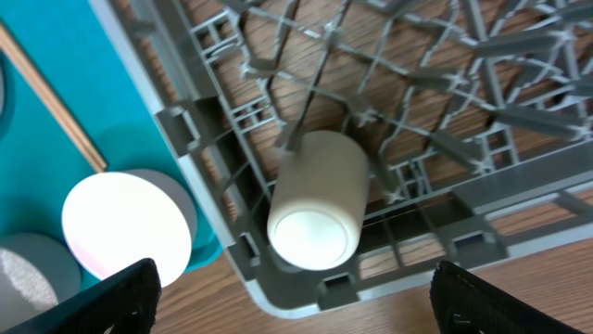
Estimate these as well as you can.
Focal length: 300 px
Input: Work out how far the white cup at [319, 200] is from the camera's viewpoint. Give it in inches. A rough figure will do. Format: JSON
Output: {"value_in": 7}
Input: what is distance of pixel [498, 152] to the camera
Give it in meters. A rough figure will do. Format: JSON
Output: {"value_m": 0.25}
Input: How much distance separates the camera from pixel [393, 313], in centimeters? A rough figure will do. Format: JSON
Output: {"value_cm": 33}
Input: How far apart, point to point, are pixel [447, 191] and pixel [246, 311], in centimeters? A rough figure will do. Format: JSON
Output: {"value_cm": 25}
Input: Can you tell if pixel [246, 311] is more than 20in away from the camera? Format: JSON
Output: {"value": false}
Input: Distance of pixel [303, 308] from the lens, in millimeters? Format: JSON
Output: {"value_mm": 208}
